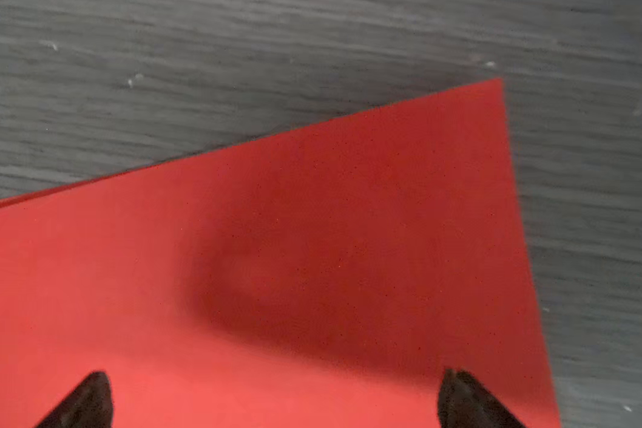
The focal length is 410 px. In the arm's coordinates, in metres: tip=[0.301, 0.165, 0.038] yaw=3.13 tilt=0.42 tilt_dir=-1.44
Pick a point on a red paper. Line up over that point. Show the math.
Red paper: at (275, 280)
Going straight down, the gripper lands at: (297, 335)
Offset right in the image ~ -0.007 m
Offset up in the image ~ 0.016 m
Image right, in the arm's axes = (cos(yaw), sin(yaw)) = (cos(3.13), sin(3.13)) = (-1.000, 0.012)
Image up, in the arm's axes = (-sin(yaw), cos(yaw)) = (-0.012, -1.000)
Move = offset right * image right + offset up * image up = -0.007 * (-1.000, 0.012) + 0.016 * (-0.012, -1.000) = (0.007, -0.016) m
New position = tip + move = (0.301, 0.165) + (0.007, -0.016) = (0.308, 0.149) m
Distance to move = sqrt(0.007**2 + (-0.016)**2) = 0.017 m
Lined up before the move (within 0.02 m)? 0.017 < 0.02, so yes
